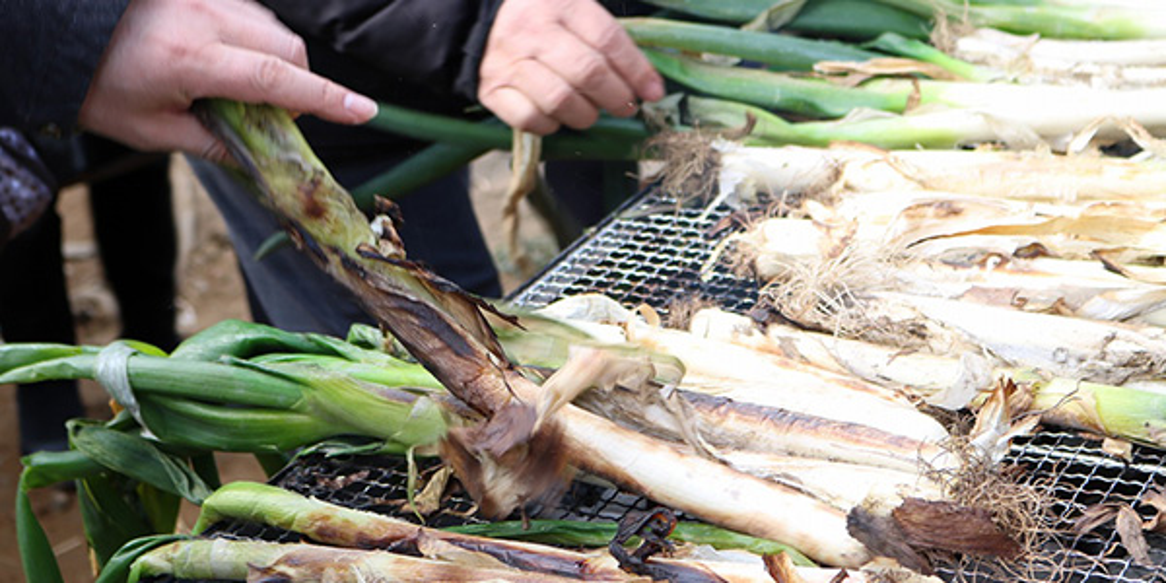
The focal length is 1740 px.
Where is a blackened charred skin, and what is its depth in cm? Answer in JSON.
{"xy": [953, 529], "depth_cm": 78.4}
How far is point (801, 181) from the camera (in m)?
1.17
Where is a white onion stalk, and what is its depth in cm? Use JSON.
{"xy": [766, 432], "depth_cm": 88.6}
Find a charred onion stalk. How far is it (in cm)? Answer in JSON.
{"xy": [490, 370], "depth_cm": 85.8}
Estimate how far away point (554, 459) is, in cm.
84.5
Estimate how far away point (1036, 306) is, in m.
0.97
